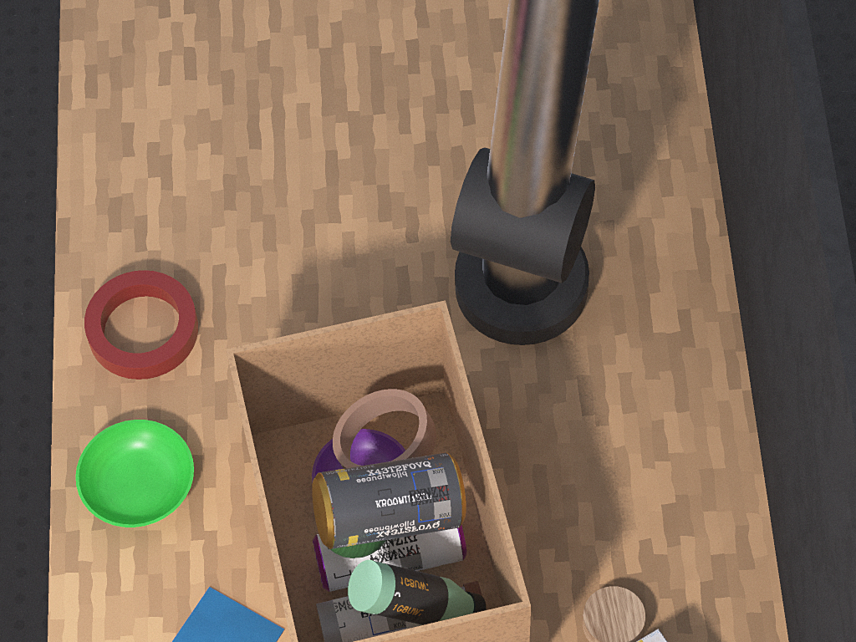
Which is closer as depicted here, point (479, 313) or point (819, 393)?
point (819, 393)

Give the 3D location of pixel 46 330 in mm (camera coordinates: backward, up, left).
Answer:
(-3232, -14, 554)

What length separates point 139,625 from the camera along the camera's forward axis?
2.03 meters

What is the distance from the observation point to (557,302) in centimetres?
214.1

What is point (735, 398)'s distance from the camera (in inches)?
83.68

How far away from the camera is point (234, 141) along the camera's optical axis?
228.0 centimetres

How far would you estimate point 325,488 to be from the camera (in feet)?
6.18

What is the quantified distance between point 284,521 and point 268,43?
54.7 centimetres

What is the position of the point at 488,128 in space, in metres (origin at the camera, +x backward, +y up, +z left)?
(-2.280, 0.197, -0.062)

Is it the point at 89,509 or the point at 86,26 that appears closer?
the point at 89,509

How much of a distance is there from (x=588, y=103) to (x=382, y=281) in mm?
296

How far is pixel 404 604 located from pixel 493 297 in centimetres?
37.2

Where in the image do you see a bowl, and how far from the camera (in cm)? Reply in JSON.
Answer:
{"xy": [135, 473], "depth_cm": 209.9}

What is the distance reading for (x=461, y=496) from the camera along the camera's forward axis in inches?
74.89

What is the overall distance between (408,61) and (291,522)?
1.749ft

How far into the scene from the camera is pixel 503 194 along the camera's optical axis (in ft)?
6.59

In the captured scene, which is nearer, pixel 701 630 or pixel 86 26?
pixel 701 630

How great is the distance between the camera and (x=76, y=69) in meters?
2.33
